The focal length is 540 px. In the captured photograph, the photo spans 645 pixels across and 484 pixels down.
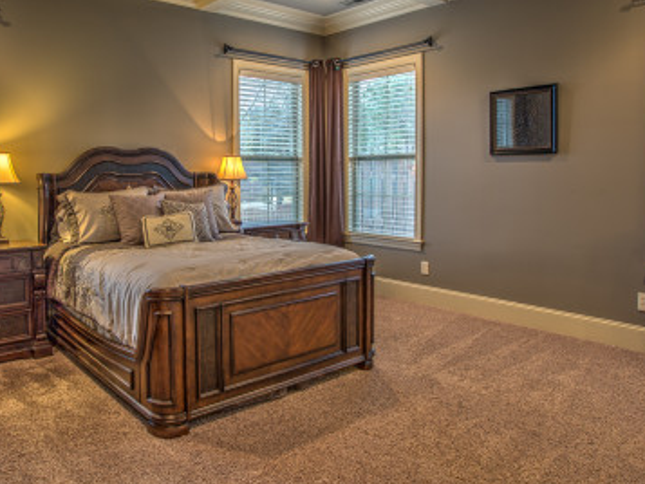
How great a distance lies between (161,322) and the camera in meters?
2.59

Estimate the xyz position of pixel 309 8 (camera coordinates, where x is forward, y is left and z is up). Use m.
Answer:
(5.34, 0.14, 2.39)

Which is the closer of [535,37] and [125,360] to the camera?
[125,360]

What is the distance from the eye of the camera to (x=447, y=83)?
16.4ft

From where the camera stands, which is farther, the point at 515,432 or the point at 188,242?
the point at 188,242

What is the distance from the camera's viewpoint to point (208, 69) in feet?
16.2

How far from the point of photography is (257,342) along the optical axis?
2.98 metres

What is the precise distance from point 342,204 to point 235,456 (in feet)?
12.0

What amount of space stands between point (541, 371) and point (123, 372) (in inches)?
102

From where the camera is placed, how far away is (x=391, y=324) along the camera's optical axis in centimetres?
464

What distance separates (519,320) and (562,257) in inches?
25.4

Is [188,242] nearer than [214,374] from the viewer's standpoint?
No

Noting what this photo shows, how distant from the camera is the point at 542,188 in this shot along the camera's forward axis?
15.0ft

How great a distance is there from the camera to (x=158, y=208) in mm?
3924

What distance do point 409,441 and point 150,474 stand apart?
1.20m

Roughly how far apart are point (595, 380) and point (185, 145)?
11.8 feet

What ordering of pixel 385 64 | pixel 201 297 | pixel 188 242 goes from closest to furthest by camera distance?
pixel 201 297 < pixel 188 242 < pixel 385 64

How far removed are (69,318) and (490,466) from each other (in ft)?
8.62

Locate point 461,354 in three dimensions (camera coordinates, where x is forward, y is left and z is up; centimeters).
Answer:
(398, -93, -76)

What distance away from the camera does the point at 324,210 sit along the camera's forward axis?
5855 mm

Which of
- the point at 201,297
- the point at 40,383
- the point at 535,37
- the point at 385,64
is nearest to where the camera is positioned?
the point at 201,297

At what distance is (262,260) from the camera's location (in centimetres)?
310

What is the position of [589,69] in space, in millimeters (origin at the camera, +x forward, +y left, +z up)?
(4215, -1951, 1296)
